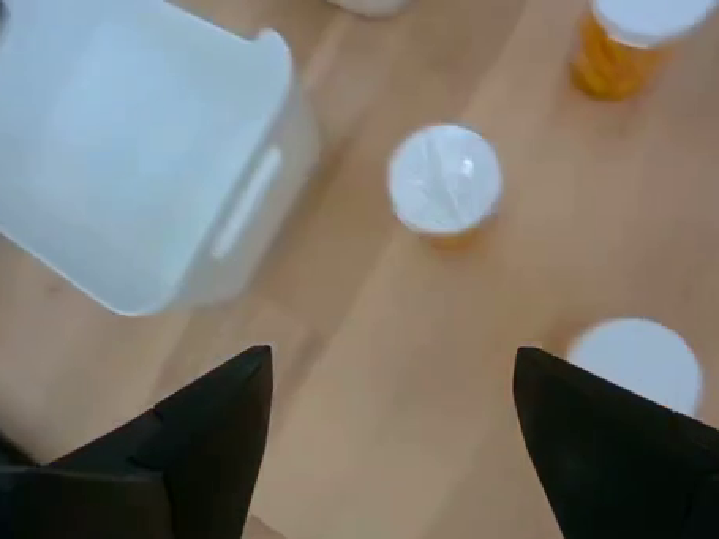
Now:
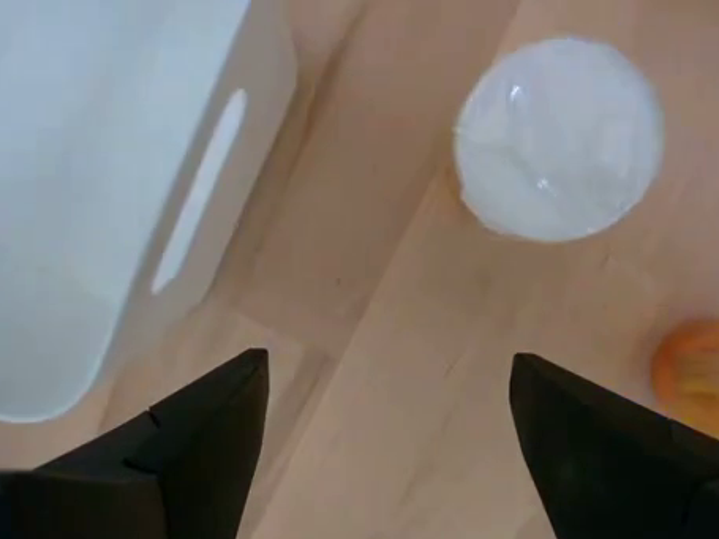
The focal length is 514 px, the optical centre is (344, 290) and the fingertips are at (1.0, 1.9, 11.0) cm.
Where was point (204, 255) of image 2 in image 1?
[248, 253]
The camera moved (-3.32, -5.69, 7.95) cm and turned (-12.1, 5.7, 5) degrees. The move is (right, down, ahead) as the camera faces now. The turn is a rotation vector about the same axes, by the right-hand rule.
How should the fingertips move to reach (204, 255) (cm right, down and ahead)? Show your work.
Match in image 1: (248, 253)
Lens distortion: small
Corrected for the turn = (248, 253) rotated by (12.1, -5.7, -5) degrees = (181, 150)
Shift in y = 150 - 255 = -105 px
Pixels from centre = 150 - 290 = -140 px
Depth = (focal length * move down - pixels from centre * move ahead) / shift = (514 * (-5.69) - (-140) * 7.95) / (-105) = (-2924.66 - (-1113)) / (-105) = -1811.66 / (-105) = 17.3 cm
Right of the camera = (x - centre x) * depth / focal length = (204 - 344) * 17.3 / 514 = -4.7 cm
Down from the camera = (y - centre y) * depth / focal length = (255 - 290) * 17.3 / 514 = -1.2 cm
From the fingertips = (right, down, depth) - fingertips = (-4.7, -1.2, 17.3) - (1.0, 1.9, 11.0) = (-5.7, -3.1, 6.3) cm
Is that point where the fingertips would close? no
